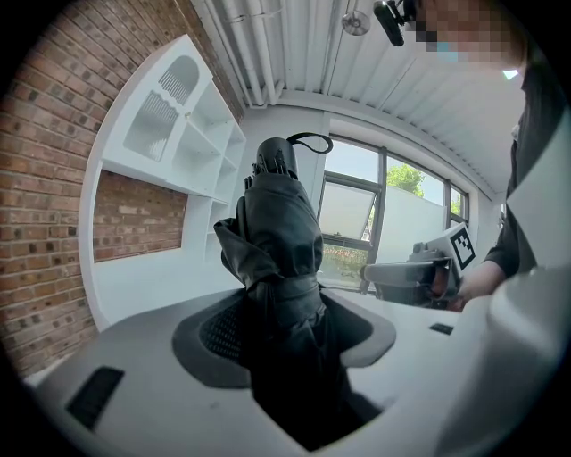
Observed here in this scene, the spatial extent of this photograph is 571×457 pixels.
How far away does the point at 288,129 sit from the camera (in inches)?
59.18

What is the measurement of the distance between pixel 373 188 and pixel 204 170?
6.736 feet

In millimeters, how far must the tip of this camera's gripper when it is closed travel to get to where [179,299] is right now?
651

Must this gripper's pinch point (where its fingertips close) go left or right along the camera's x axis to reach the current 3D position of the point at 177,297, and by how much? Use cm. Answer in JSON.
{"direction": "left", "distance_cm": 49.4}

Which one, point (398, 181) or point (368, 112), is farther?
point (398, 181)

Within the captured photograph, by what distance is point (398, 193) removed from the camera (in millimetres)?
1729

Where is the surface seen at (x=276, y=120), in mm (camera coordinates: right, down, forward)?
(-138, -1408, 1509)

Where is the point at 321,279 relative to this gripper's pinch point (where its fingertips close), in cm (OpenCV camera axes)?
(49.0, 71.2, 169.8)

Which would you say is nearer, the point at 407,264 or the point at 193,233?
the point at 407,264

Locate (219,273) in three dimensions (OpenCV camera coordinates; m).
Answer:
(-0.455, 0.324, 0.837)

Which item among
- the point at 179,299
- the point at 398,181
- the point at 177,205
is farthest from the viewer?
the point at 398,181

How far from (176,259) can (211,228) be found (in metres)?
0.414

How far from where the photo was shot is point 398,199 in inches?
67.99

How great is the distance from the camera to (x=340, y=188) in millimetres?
1816

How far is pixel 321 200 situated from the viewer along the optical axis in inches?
69.64

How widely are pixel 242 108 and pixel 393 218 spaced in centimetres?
267.8

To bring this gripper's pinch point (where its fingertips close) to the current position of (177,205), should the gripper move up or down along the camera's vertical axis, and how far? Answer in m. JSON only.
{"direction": "up", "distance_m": 0.211}

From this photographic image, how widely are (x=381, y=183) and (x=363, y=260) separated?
1175 millimetres

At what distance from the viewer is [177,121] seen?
0.406 meters

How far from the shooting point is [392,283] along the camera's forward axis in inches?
6.13

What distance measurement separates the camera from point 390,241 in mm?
1716

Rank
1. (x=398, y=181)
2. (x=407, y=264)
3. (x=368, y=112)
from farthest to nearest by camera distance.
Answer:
(x=398, y=181), (x=368, y=112), (x=407, y=264)

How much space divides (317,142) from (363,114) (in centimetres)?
79.1

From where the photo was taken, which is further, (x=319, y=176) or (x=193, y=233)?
(x=319, y=176)

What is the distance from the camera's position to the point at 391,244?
171.4 centimetres

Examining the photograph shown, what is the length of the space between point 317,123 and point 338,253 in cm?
179.7

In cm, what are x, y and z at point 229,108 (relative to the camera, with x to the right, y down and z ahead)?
(-64.3, -133.5, 116.6)
